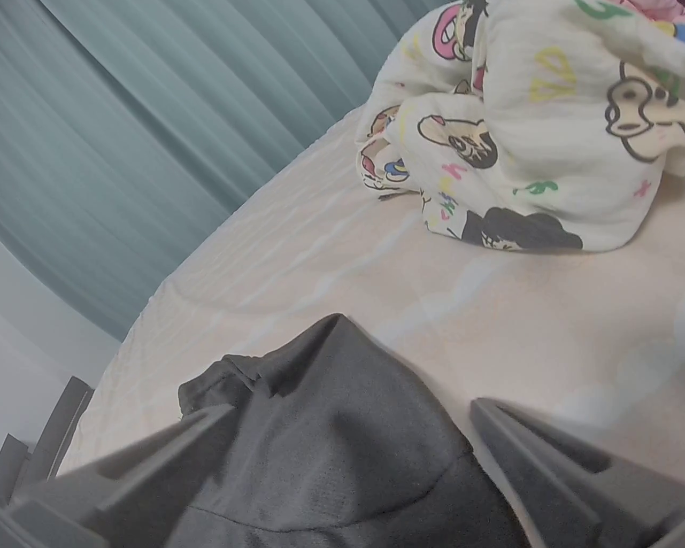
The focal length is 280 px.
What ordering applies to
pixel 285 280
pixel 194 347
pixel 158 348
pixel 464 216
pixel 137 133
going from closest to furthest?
pixel 464 216 → pixel 285 280 → pixel 194 347 → pixel 158 348 → pixel 137 133

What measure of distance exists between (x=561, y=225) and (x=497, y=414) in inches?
3.13

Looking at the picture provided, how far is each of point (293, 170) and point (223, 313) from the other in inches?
20.32

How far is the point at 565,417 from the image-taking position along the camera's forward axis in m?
0.065

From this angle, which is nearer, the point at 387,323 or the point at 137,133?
the point at 387,323

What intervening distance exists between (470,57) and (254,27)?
4.170ft

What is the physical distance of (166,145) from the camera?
1.138m

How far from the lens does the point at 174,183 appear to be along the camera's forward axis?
1.258 m

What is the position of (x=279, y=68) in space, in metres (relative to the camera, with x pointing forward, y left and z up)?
(1.006, 0.273, 0.882)

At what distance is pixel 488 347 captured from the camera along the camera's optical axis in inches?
3.89

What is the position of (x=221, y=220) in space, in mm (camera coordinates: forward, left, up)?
(1401, 651, 284)

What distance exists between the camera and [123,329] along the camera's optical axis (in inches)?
73.87

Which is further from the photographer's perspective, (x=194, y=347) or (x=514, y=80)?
(x=194, y=347)

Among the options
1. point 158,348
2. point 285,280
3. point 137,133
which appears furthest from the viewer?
point 137,133

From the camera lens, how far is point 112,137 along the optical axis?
1068 mm

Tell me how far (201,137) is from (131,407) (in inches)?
47.85

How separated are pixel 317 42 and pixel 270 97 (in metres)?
0.313

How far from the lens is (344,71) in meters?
1.040

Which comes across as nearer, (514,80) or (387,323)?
(514,80)

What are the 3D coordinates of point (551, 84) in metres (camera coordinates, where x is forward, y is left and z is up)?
(0.073, -0.076, 0.069)

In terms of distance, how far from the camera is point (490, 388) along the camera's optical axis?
8.8cm

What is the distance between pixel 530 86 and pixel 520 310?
0.088 m

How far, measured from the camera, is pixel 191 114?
1074 mm
